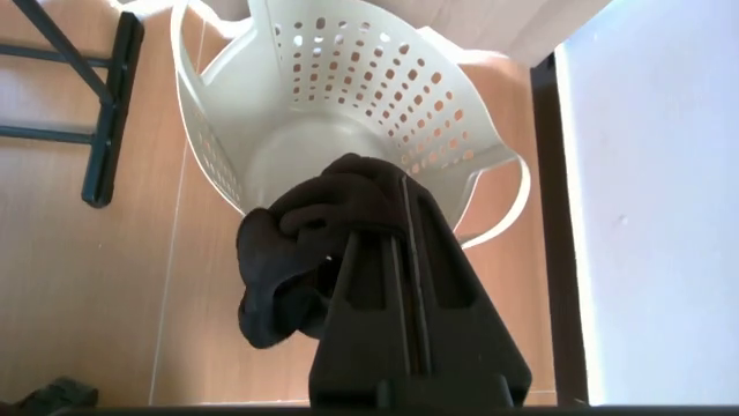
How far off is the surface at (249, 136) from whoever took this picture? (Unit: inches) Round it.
27 inches

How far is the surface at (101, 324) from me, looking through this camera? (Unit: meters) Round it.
0.62 meters

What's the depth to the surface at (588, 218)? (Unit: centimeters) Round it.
75 centimeters

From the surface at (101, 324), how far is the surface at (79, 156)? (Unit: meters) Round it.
0.30 meters

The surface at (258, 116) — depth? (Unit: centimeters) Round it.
69 centimeters

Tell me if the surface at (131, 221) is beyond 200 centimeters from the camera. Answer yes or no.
no

